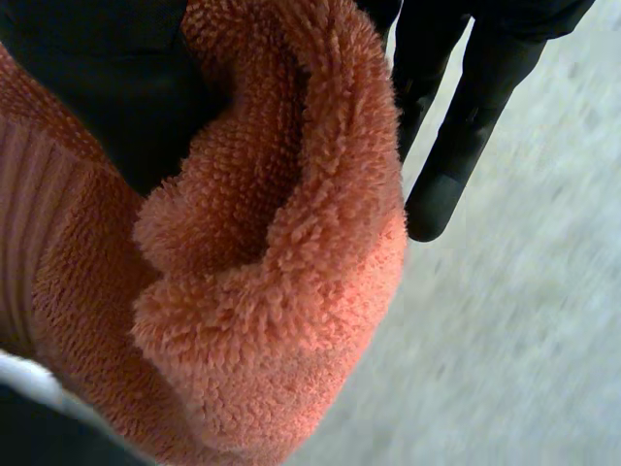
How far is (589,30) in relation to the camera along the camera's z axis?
60.1cm

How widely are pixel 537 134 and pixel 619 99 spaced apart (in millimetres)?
154

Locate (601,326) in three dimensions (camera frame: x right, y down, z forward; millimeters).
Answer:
(399, 132, 514)

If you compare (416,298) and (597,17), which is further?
(597,17)

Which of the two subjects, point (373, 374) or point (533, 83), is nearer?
point (373, 374)

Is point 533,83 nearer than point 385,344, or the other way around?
point 385,344

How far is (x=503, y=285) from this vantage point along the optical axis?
1.687 feet

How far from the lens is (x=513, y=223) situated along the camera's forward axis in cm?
53.2

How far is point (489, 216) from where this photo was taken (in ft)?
1.743

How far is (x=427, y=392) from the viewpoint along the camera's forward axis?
1.576 feet

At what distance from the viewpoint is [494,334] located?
1.642 feet

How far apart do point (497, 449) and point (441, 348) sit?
0.461 ft

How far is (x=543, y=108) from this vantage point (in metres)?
0.570

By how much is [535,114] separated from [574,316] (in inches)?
11.65

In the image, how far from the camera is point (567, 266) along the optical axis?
526 mm

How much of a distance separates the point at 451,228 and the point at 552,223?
0.150 m

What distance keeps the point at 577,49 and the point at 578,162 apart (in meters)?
0.188

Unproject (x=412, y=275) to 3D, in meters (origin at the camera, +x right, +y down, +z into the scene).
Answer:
(0.140, 0.060, 0.507)

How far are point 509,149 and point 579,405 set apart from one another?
35.6cm

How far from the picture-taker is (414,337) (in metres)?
0.492

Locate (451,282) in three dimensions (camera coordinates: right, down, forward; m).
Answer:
(0.193, 0.071, 0.509)
